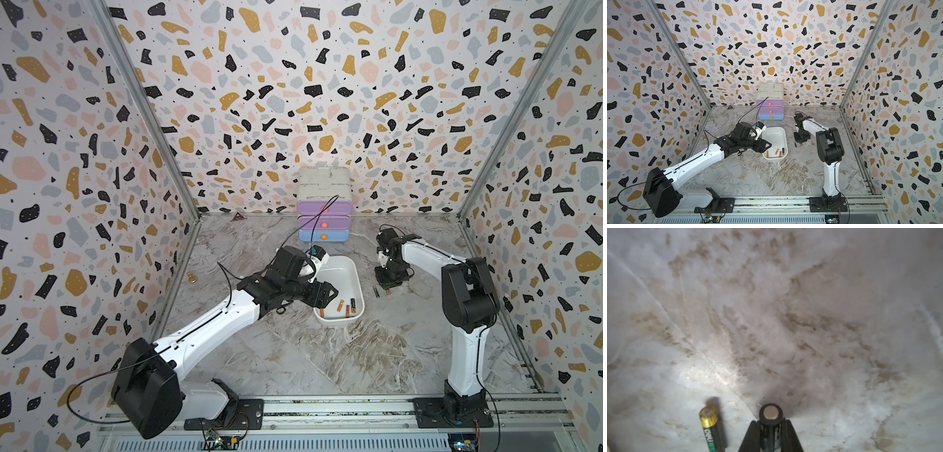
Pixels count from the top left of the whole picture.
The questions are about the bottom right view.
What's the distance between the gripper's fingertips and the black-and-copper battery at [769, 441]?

12 mm.

